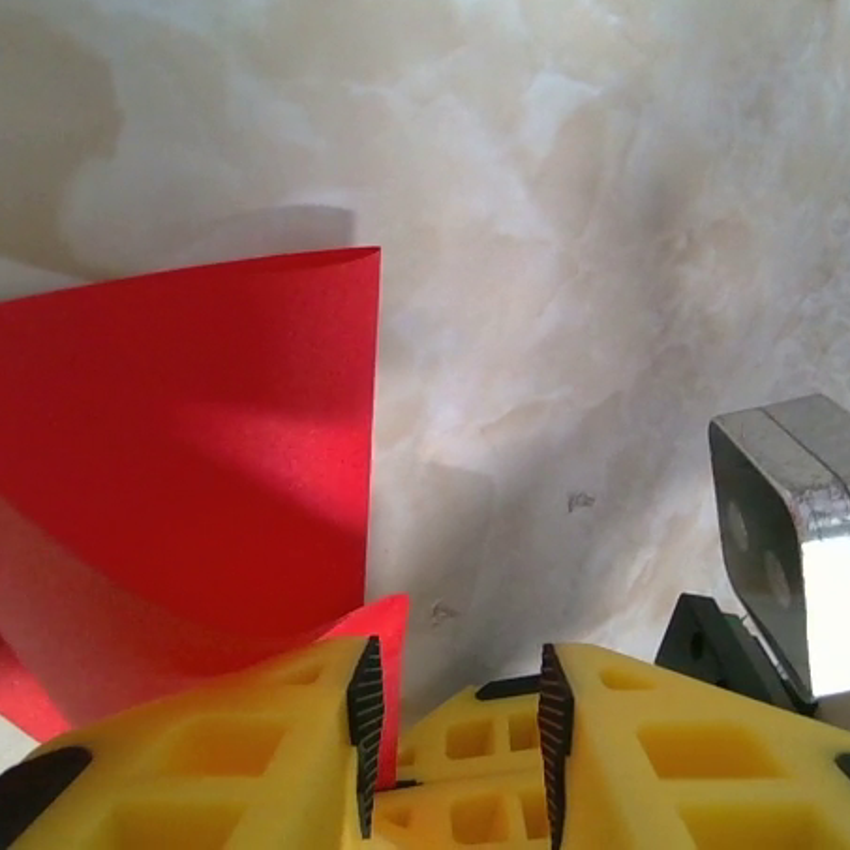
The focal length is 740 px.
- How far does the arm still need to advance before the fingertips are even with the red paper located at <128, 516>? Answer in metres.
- That'd be 0.009 metres.
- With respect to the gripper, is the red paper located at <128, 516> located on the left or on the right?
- Left, no doubt.
